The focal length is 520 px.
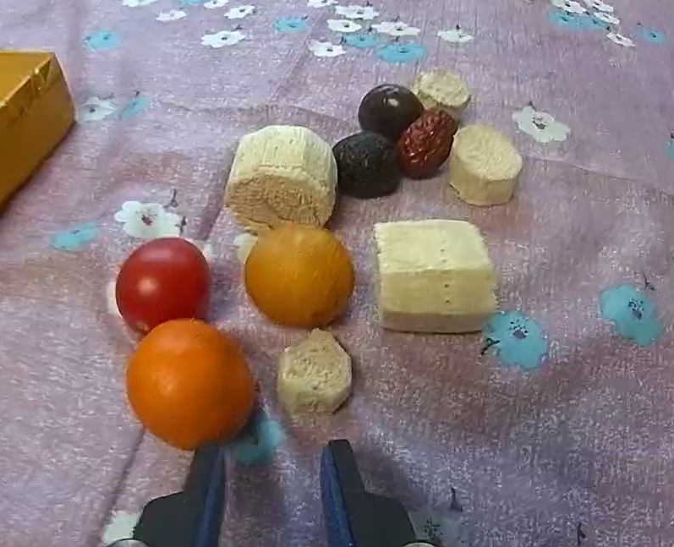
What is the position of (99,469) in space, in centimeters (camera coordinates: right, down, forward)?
(-6.8, 5.7, 13.2)

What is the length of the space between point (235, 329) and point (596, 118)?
204 millimetres

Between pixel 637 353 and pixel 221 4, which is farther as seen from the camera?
pixel 221 4

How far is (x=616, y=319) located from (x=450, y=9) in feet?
0.768

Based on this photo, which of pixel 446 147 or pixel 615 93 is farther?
pixel 615 93

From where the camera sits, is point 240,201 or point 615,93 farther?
point 615,93

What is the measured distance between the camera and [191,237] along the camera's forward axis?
182 millimetres

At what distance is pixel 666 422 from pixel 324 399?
112 millimetres

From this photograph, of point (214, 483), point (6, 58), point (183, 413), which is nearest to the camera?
point (214, 483)

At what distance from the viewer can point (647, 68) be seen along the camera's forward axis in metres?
0.271

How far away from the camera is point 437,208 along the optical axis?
0.622 feet

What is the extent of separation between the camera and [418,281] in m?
0.139

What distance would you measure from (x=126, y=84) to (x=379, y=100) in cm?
14.6

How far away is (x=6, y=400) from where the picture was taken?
0.145 meters

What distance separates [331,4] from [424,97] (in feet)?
0.460

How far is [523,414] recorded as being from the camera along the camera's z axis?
5.59 inches

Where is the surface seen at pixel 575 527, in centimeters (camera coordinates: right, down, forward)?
(6.9, 6.7, 12.1)

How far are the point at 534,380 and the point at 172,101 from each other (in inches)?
8.11

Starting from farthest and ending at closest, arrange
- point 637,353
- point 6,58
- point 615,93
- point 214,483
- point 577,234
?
point 615,93 > point 6,58 > point 577,234 > point 637,353 > point 214,483

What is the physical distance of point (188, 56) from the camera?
10.65 inches

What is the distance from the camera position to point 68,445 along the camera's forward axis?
136 mm

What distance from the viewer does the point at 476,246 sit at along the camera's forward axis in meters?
0.143

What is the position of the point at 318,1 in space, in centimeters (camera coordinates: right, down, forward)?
(-0.7, -18.1, 31.1)
